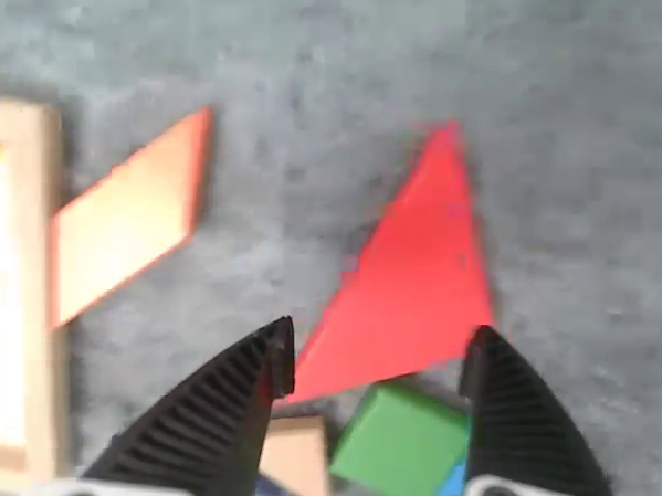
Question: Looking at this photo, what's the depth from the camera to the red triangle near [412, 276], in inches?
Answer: The camera is 5.6in from the red triangle near [412, 276].

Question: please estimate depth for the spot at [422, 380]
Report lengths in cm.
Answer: I'd say 16.0cm.

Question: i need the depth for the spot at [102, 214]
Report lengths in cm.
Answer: The spot at [102, 214] sits about 13.7cm away.

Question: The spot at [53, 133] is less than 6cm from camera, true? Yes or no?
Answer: No.

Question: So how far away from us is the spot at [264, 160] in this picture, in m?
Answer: 0.140m.

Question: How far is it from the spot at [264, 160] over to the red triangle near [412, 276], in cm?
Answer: 5.3cm

